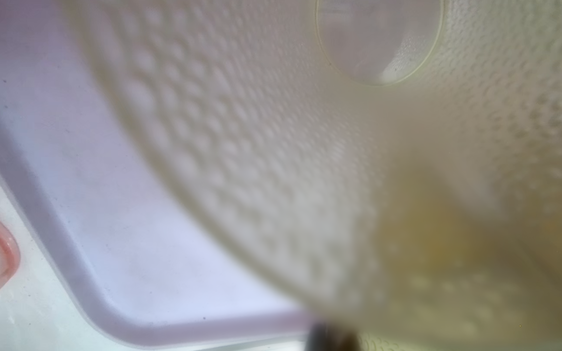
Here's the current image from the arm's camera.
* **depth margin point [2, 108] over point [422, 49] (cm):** 4.2
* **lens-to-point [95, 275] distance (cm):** 19.1
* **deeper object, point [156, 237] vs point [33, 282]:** point [33, 282]
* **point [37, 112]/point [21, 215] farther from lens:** point [21, 215]
